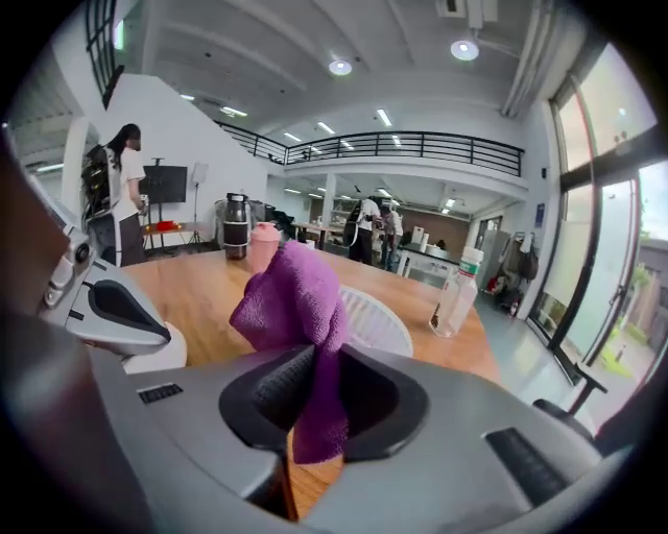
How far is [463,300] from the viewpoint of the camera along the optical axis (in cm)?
27.0

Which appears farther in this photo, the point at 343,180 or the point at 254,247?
the point at 343,180

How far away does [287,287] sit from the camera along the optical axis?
0.112 metres

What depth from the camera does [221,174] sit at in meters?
2.720

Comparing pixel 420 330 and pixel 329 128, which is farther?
pixel 329 128

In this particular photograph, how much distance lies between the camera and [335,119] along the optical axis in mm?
3829

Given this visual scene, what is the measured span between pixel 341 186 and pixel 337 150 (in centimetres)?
116.3

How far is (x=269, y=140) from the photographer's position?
4.391 m

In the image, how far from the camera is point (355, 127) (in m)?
3.882

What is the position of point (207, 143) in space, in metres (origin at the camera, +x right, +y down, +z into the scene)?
(-2.454, -2.427, 2.211)

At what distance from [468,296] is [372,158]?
4430 millimetres

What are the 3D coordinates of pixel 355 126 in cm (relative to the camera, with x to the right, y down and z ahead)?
(79.8, -416.4, 385.1)

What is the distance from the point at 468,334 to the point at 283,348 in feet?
1.527

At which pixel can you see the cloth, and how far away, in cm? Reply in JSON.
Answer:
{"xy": [296, 312], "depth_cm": 10.9}

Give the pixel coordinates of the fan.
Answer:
(375, 323)

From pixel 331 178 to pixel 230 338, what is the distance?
4.985m

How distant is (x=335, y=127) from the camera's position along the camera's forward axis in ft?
13.503

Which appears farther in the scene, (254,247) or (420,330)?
(254,247)

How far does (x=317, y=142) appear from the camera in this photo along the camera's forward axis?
440.8 centimetres
